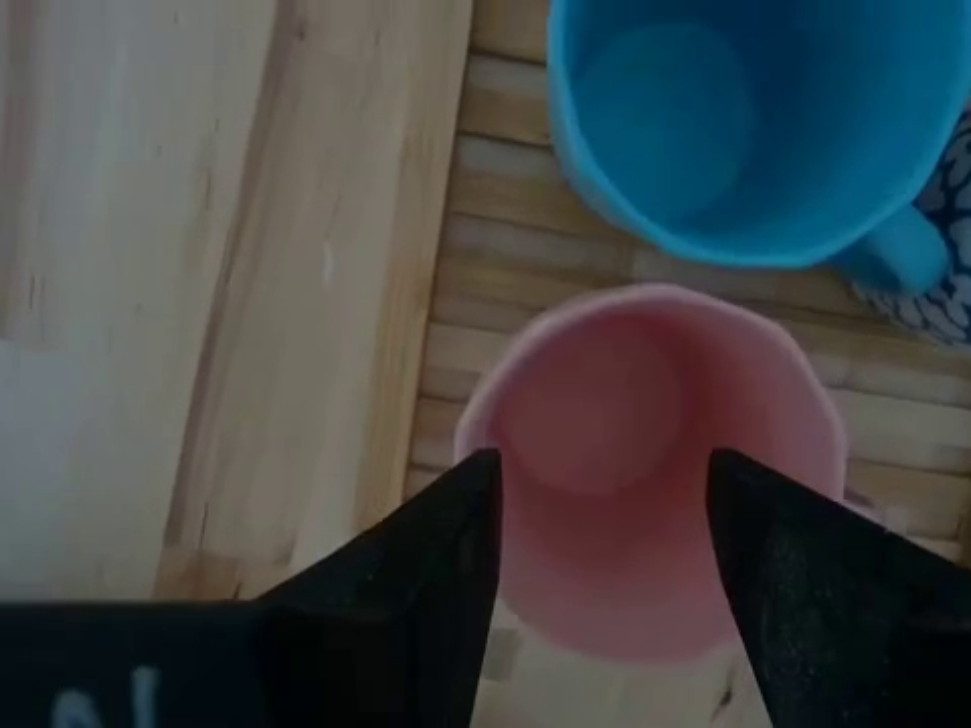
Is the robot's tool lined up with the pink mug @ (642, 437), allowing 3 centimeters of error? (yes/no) No
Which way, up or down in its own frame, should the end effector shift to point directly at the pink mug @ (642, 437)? down
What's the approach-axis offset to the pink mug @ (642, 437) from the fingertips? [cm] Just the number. 11
